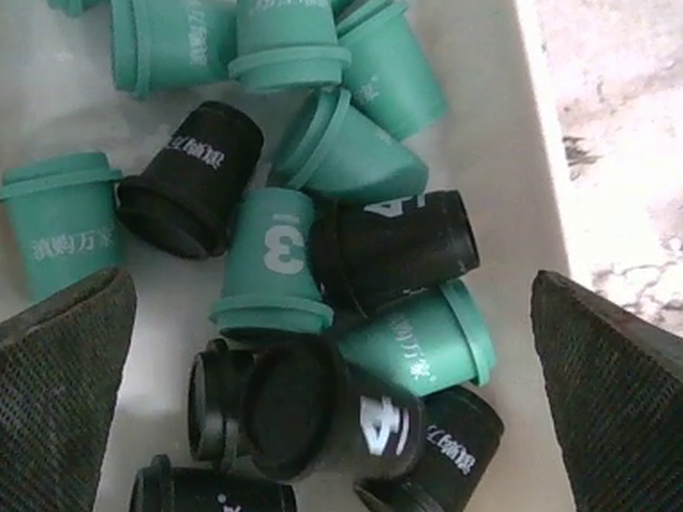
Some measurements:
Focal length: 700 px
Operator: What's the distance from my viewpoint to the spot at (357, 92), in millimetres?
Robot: 221
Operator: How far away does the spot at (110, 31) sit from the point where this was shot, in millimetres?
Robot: 226
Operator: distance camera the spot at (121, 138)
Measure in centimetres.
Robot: 22.3
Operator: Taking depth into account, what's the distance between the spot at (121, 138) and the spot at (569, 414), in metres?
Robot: 0.160
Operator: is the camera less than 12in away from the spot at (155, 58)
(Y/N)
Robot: Y
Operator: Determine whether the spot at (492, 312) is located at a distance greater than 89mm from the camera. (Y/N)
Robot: Y
